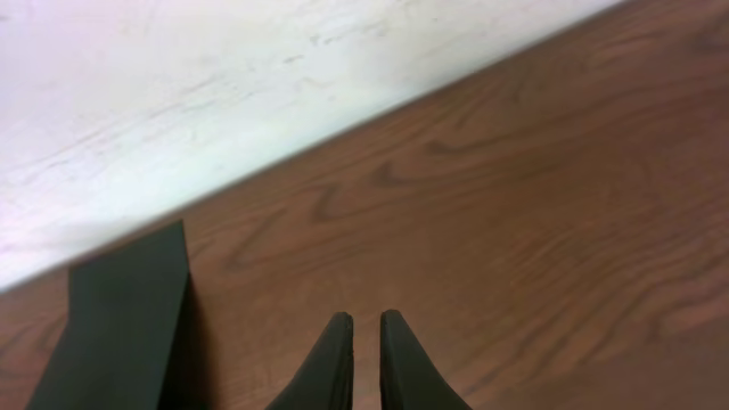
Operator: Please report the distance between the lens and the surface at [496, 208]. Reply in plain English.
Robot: Along the camera's viewing axis, the surface at [496, 208] is 42 cm out.
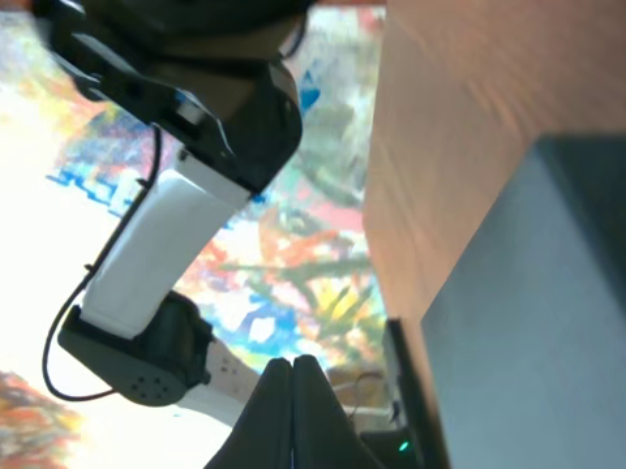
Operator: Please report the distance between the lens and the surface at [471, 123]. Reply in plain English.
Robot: Along the camera's viewing axis, the surface at [471, 123] is 41 cm out.
